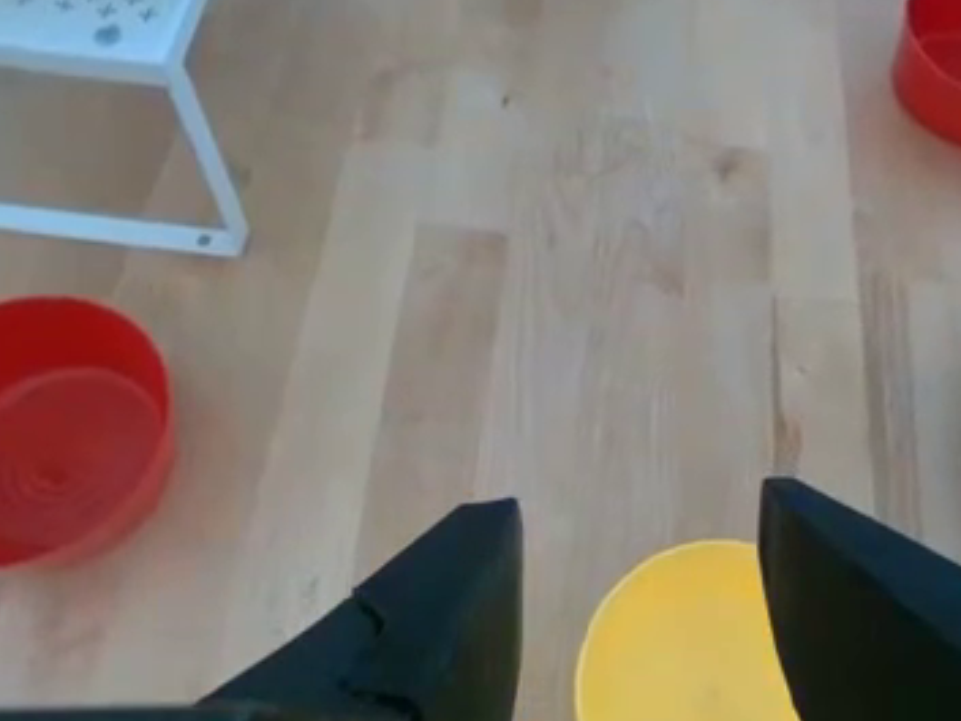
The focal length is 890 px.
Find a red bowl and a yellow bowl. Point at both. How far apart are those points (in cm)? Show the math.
Red bowl: at (14, 453), depth ~ 38.8 cm
Yellow bowl: at (687, 719), depth ~ 35.4 cm
Difference across the image ~ 31.0 cm
Depth difference = 38.8 - 35.4 = 3.4 cm
Straight-line distance = sqrt(difference across the image**2 + depth difference**2) = sqrt(31.0**2 + 3.4**2) = 31.2 cm
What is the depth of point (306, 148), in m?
0.482
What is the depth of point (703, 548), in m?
0.350
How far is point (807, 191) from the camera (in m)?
0.494
